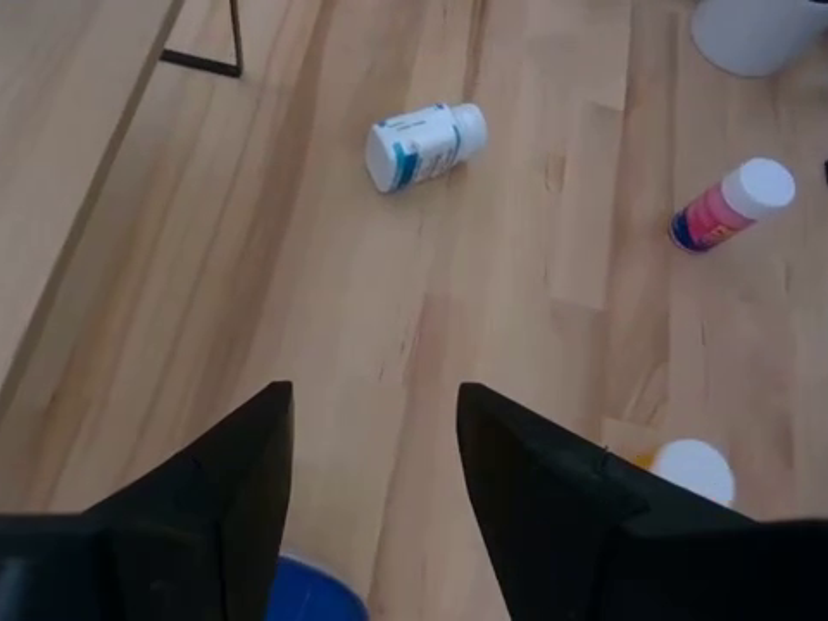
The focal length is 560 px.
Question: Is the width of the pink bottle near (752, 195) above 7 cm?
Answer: no

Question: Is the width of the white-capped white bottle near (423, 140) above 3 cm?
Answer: yes

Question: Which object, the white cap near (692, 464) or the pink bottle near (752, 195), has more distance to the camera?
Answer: the pink bottle

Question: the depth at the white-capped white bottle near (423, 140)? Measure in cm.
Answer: roughly 39.2 cm

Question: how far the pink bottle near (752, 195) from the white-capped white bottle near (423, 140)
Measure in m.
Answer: roughly 0.221 m

